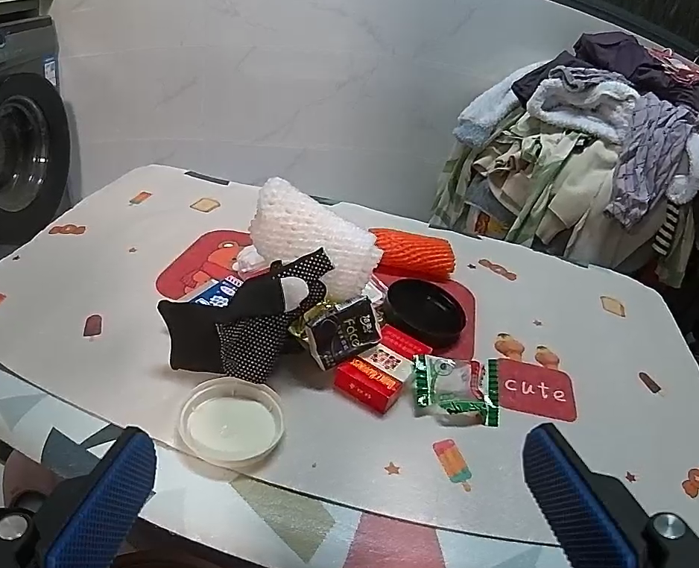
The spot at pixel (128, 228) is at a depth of 618 millimetres.
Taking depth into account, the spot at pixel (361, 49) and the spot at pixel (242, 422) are 1157 millimetres apart.
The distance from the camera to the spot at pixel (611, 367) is 491 millimetres.
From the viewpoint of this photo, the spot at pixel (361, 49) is 1204 millimetres away.
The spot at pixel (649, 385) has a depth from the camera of 469 millimetres.
